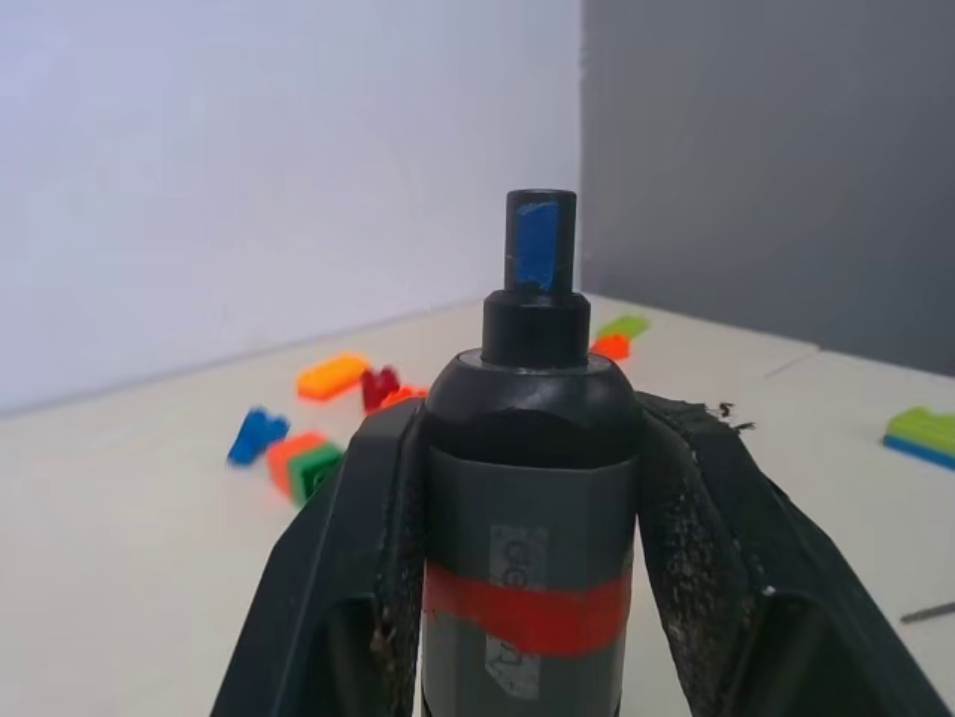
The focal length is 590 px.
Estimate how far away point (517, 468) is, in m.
0.080
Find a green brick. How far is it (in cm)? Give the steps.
Location: (314, 466)
Opposite edges: (291, 488), (331, 444)
Span in the image = sqrt((331 - 291)^2 + (488 - 444)^2) = 59 px
True span: about 3.5 cm
Distance = focal length * true span / span in the image = 590 * 3.5 / 59 = 35.0 cm
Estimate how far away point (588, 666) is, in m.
0.088
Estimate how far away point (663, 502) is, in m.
0.081
